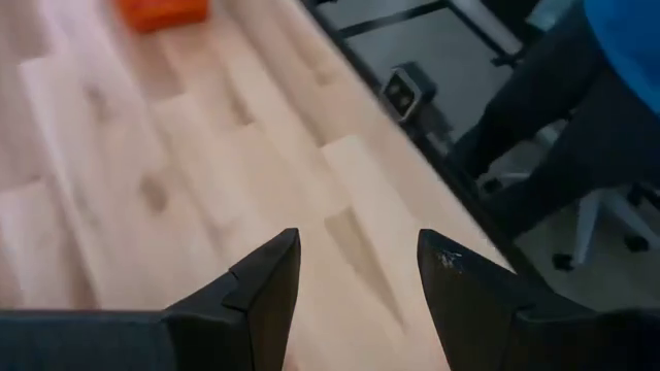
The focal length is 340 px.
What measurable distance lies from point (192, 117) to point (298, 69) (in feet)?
0.438

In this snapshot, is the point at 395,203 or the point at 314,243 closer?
the point at 314,243

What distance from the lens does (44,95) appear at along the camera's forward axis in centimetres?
31.9

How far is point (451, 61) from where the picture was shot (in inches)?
68.49

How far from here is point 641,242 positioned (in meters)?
1.392

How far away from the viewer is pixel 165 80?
350 millimetres

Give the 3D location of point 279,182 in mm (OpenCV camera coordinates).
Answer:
(-49, -5, 317)

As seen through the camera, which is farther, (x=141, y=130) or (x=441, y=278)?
(x=141, y=130)

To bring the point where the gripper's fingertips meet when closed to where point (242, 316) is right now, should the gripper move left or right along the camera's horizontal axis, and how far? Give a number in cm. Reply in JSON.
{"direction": "left", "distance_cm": 2.5}

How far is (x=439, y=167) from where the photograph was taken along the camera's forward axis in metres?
0.354

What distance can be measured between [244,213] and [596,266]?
1.535 m

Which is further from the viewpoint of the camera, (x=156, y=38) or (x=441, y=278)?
(x=156, y=38)

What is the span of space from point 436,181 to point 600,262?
4.591ft

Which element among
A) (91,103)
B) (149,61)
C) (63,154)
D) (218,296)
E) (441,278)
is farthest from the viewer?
(149,61)

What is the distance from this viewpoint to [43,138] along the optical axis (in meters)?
0.298

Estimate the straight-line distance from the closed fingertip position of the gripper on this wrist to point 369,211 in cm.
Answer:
21.1

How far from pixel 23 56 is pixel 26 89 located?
4.6 centimetres

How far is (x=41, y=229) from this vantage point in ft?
0.865

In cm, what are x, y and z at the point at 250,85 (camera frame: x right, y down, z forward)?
(-9.0, -11.3, 36.6)

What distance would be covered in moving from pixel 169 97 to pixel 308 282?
0.235m

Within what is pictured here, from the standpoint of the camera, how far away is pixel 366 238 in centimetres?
30.6

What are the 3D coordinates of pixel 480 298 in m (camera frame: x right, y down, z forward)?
(0.031, 0.023, 0.070)

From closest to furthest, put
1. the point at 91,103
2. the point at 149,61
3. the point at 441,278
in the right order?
1. the point at 441,278
2. the point at 91,103
3. the point at 149,61

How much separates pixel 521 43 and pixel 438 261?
220.6 centimetres

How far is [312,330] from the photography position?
263 mm

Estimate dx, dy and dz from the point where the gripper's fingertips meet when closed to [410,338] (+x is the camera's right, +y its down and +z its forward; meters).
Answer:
(0.054, 0.104, 0.162)

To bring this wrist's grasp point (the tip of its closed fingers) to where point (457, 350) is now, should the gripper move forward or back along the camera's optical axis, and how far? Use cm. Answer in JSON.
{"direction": "back", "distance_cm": 2.9}
